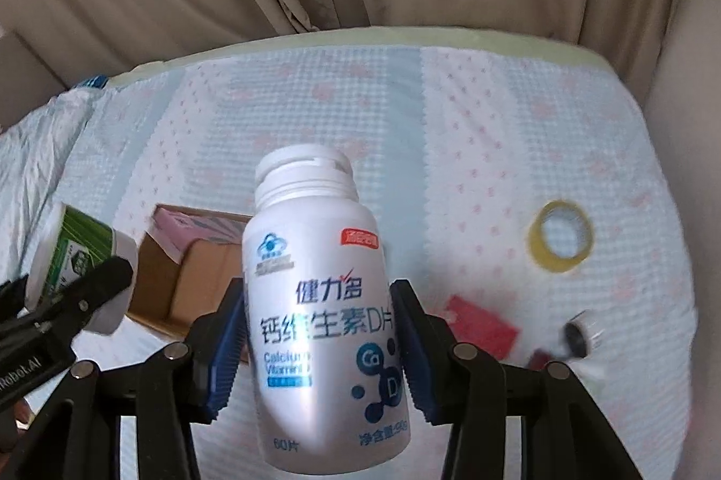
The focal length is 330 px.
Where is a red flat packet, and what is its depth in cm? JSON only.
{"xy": [478, 323], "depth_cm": 30.0}
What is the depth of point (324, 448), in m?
0.073
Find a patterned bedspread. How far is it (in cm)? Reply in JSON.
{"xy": [478, 138], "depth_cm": 43.5}
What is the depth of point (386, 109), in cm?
49.7
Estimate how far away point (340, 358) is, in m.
0.084
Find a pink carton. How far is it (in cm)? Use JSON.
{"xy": [205, 226], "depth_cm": 41.1}
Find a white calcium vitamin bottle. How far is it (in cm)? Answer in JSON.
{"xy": [317, 320], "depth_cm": 8.8}
